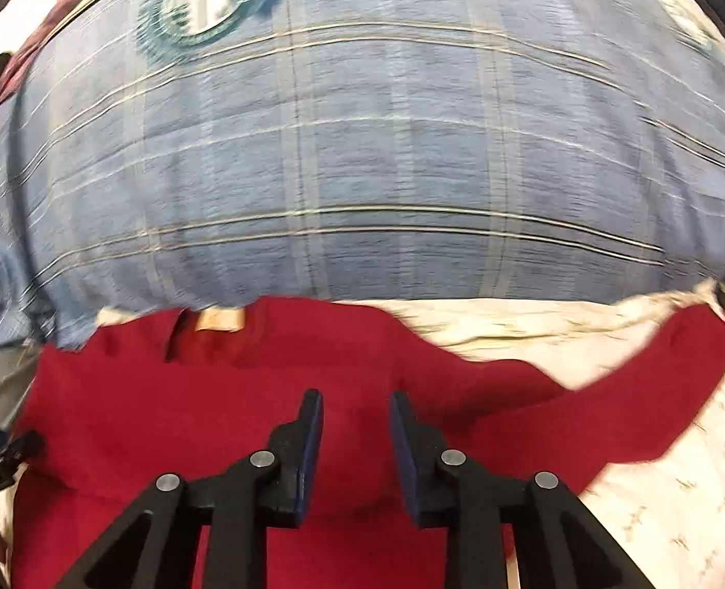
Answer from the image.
what is distance of the spot at (x=186, y=499) to the camera
5.9 cm.
Find the depth of the spot at (x=349, y=343).
21.1 cm.
What is the depth value of the spot at (x=558, y=331)?
22.1 cm.
Estimate how far from the lens the spot at (x=261, y=359) is.
21.2 cm.
What's the distance from my viewpoint to the spot at (x=376, y=247)?
24.2 cm.
